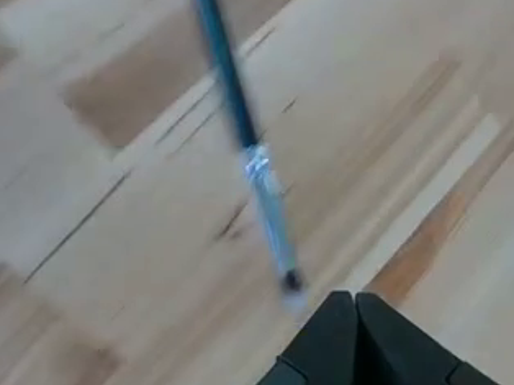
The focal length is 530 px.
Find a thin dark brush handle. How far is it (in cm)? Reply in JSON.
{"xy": [211, 20], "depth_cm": 15.2}
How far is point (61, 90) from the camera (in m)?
0.139
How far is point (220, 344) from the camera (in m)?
0.167
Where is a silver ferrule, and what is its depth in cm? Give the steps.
Position in the image: (262, 177)
Edges: (252, 146), (292, 269)
Size in pixels = sqrt((292 - 252)^2 + (269 - 146)^2) = 129 px
Physical size: about 4.1 cm
Depth = focal length * physical size / size in pixels = 530 * 4.1 / 129 = 16.8 cm
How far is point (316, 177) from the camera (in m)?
0.174
